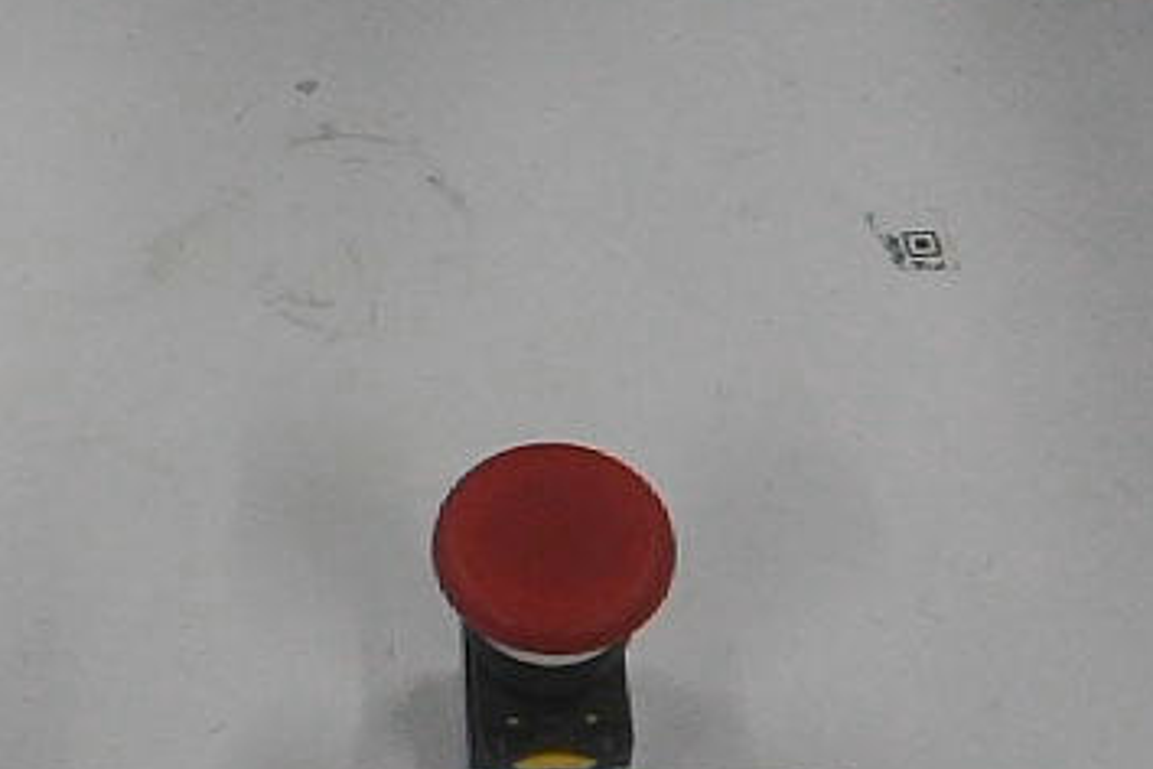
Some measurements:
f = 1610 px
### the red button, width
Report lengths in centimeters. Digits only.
3.7

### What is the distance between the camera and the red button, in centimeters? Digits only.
25.3

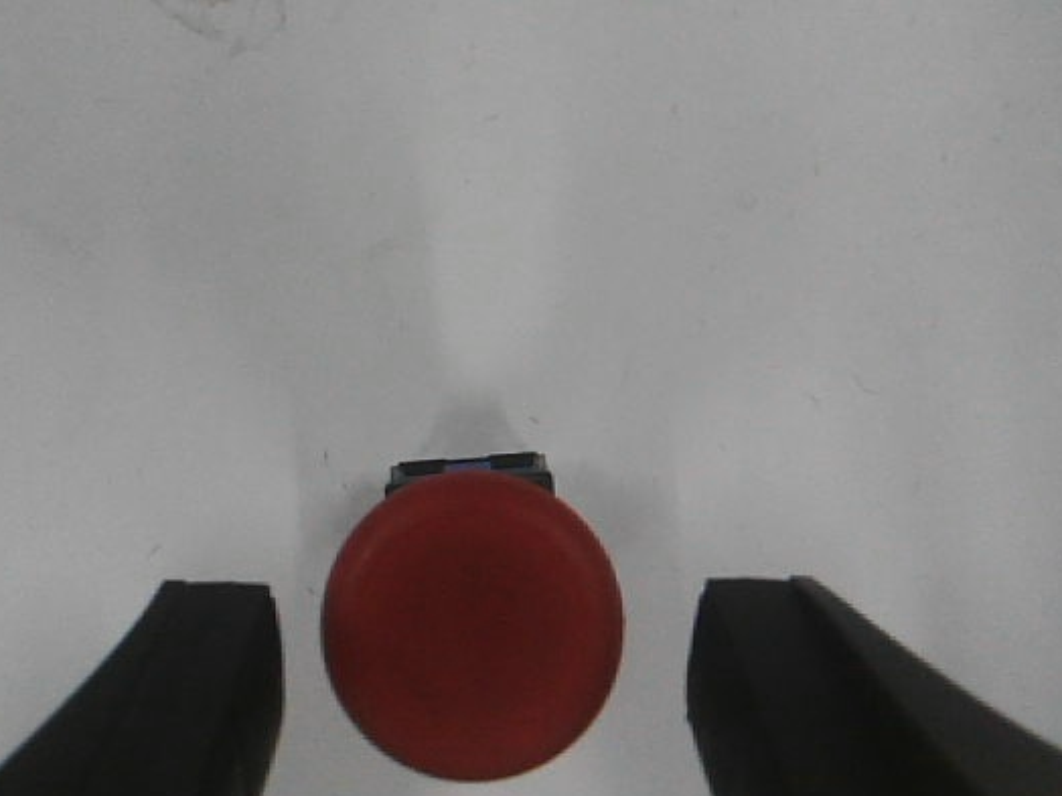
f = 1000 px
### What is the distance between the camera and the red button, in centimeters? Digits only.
12.7

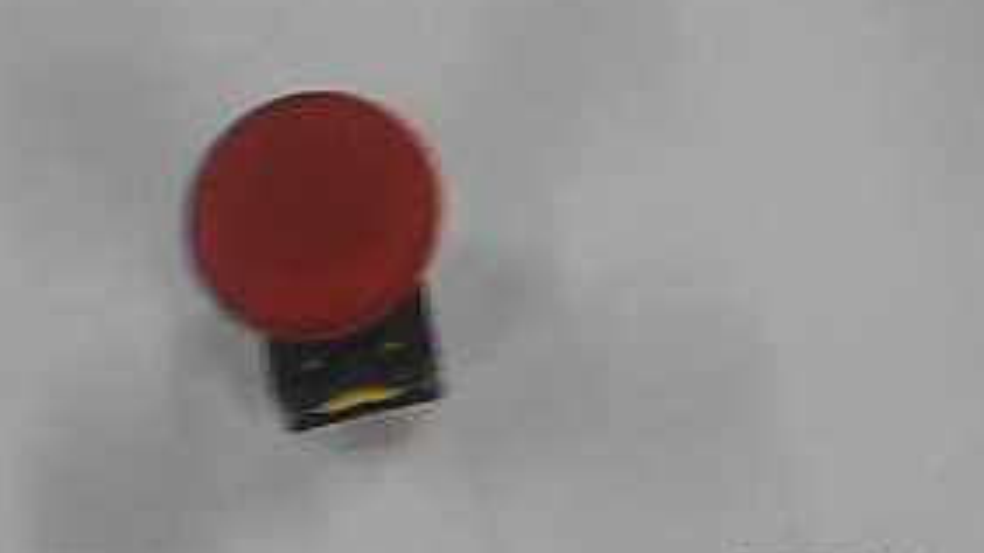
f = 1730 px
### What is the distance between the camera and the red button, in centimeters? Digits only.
25.4

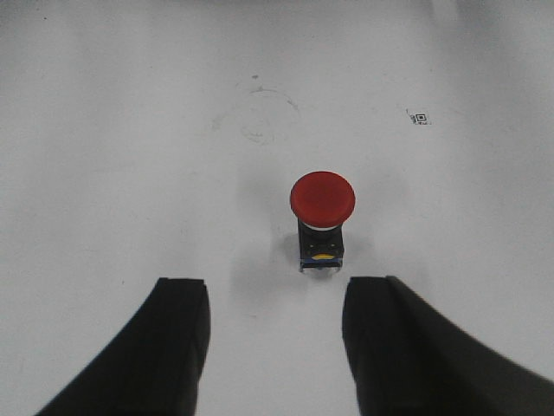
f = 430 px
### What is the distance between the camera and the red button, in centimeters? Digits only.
25.1

